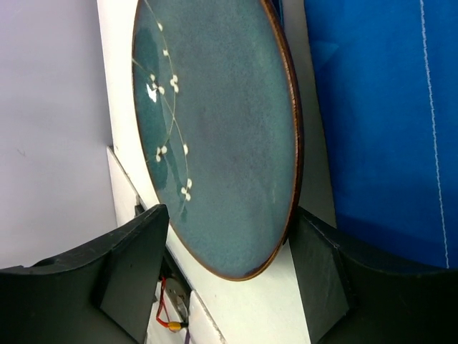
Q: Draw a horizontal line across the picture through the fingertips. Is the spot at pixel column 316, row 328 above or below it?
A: below
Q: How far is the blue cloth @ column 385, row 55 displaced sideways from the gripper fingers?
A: 0.057 meters to the right
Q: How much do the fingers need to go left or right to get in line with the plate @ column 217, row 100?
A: 0.007 meters to the left
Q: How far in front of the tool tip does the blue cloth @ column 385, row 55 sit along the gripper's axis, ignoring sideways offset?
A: approximately 0.015 meters
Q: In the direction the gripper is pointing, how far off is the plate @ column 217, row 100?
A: approximately 0.076 meters
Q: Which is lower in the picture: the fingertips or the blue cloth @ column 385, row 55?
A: the fingertips
